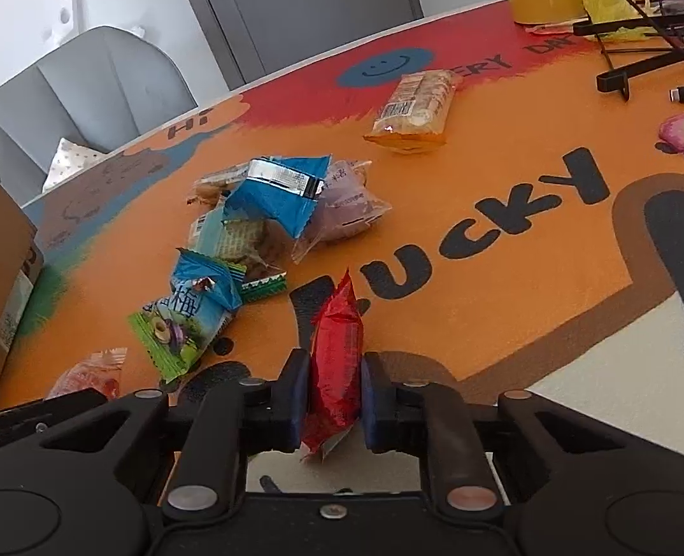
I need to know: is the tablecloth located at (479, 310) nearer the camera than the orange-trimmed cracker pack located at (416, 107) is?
yes
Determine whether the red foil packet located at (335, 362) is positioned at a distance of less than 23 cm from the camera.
yes
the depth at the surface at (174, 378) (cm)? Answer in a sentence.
The surface at (174, 378) sits 19.7 cm from the camera.
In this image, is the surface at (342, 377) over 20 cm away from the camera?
no
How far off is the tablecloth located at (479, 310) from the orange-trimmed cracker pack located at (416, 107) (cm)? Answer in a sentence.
The vector from the orange-trimmed cracker pack located at (416, 107) to the tablecloth located at (479, 310) has a length of 14.8 cm.
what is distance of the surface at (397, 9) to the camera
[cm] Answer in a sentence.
The surface at (397, 9) is at a depth of 177.1 cm.
